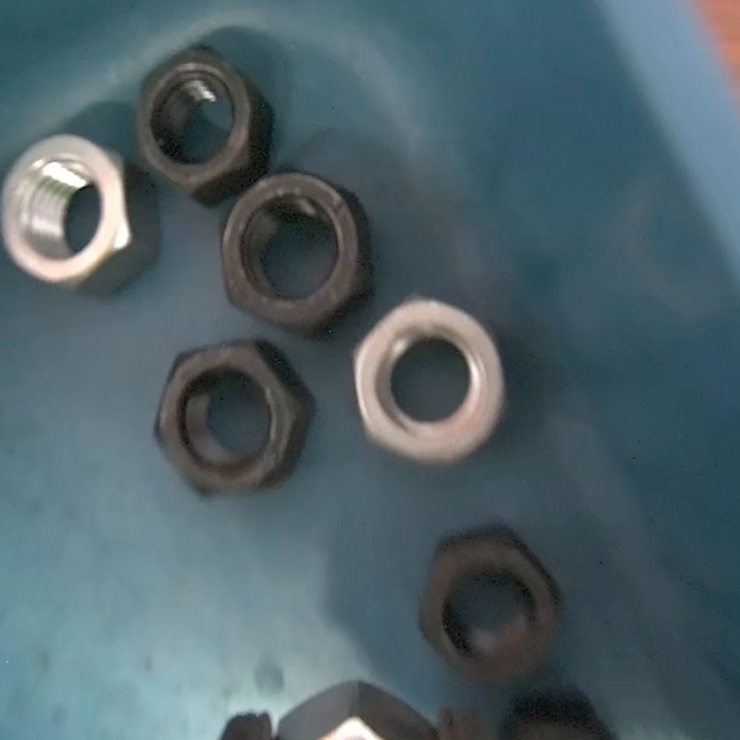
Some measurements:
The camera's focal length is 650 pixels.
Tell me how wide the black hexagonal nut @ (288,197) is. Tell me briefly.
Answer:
Edge to edge, the black hexagonal nut @ (288,197) spans 1.0 in.
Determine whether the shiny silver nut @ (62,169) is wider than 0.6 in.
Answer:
yes
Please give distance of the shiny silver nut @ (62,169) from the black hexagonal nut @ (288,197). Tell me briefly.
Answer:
Straight-line distance, the shiny silver nut @ (62,169) to the black hexagonal nut @ (288,197): 1.7 in.
